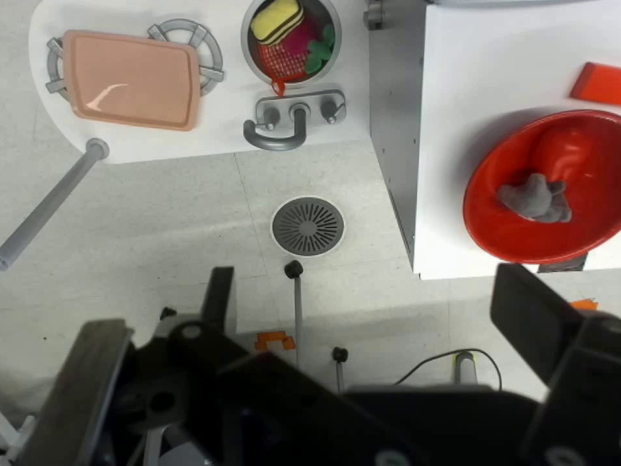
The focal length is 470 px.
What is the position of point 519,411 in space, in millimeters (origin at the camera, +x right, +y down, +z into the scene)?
(39, 34, 92)

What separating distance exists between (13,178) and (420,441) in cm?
167.3

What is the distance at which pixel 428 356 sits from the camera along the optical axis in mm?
1903

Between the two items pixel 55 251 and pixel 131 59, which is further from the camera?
pixel 55 251

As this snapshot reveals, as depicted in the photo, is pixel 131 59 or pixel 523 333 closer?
pixel 523 333

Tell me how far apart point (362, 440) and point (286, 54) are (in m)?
0.813

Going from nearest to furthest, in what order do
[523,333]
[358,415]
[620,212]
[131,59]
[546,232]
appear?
[358,415] < [523,333] < [620,212] < [546,232] < [131,59]

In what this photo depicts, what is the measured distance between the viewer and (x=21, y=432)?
2.047 m

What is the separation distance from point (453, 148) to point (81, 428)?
44.7cm

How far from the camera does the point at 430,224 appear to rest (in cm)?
52.6

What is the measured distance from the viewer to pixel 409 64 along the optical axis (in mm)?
482

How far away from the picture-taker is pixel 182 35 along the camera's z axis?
0.765 metres

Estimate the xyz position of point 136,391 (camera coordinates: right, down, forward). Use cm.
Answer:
(-4.0, 3.6, 10.7)

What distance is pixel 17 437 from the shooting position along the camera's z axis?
79.08 inches

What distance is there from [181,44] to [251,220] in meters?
0.832

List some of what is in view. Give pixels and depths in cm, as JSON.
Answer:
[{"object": "grey toy", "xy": [533, 199], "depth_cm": 47.0}, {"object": "red bowl", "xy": [605, 217], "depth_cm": 47.7}]

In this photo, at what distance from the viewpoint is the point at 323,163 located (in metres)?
1.432

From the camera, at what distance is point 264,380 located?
3.52 inches
